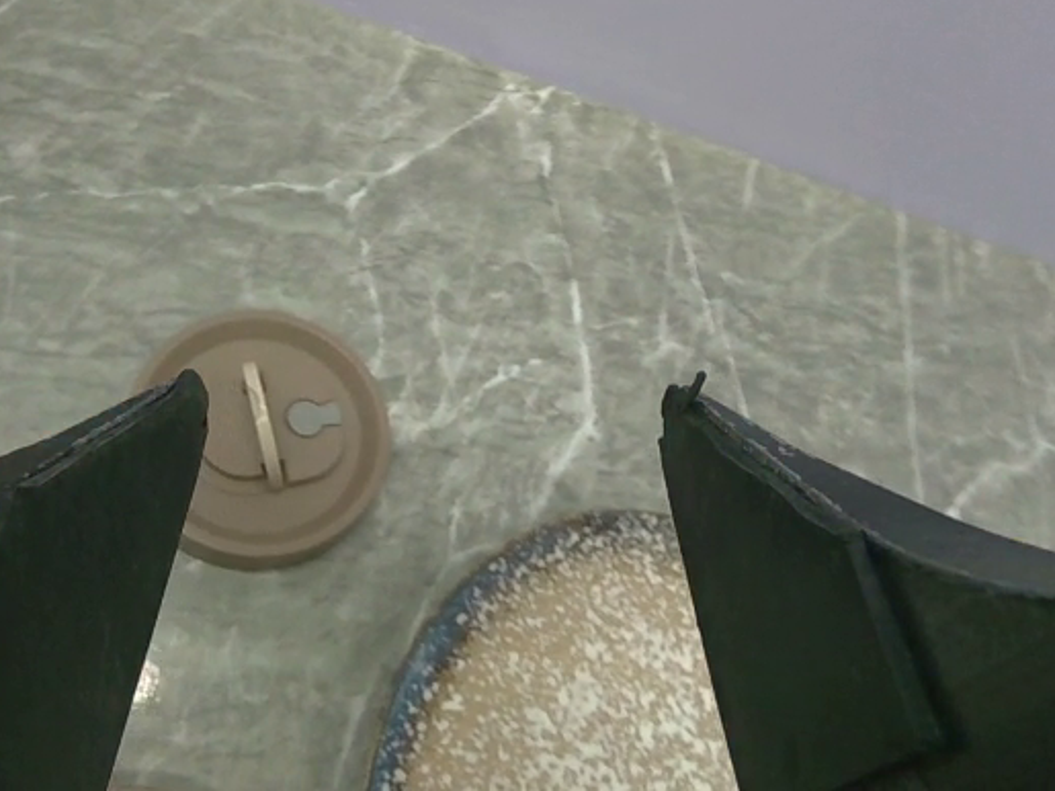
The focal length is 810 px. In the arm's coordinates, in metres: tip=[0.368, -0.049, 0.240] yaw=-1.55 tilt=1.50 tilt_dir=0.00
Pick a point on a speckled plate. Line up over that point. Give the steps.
Speckled plate: pixel (554, 677)
Spot straight below the gripper: (233, 646)
Error right in the image ≈ 0.139 m
Error up in the image ≈ -0.002 m
Image right, in the arm's axes = (cos(yaw), sin(yaw)) = (cos(-1.55), sin(-1.55)) = (0.021, -1.000)
Image up, in the arm's axes = (-sin(yaw), cos(yaw)) = (1.000, 0.021)
Move = error right × image right + error up × image up = 0.139 × (0.021, -1.000) + (-0.002) × (1.000, 0.021) = (0.001, -0.139) m
Target = tip + move = (0.368, -0.049) + (0.001, -0.139) = (0.369, -0.188) m
Length of the move = √(0.001² + (-0.139)²) = 0.139 m
Lined up already (within 0.02 m)? 0.139 ≥ 0.02, so no
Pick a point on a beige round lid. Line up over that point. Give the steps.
Beige round lid: pixel (298, 443)
Spot straight below the gripper: (233, 646)
Error right in the image ≈ 0.011 m
Error up in the image ≈ 0.082 m
Image right, in the arm's axes = (cos(yaw), sin(yaw)) = (cos(-1.55), sin(-1.55)) = (0.021, -1.000)
Image up, in the arm's axes = (-sin(yaw), cos(yaw)) = (1.000, 0.021)
Move = error right × image right + error up × image up = 0.011 × (0.021, -1.000) + 0.082 × (1.000, 0.021) = (0.082, -0.009) m
Target = tip + move = (0.368, -0.049) + (0.082, -0.009) = (0.450, -0.058) m
Length of the move = √(0.082² + (-0.009)²) = 0.082 m
Lined up already (within 0.02 m)? 0.082 ≥ 0.02, so no
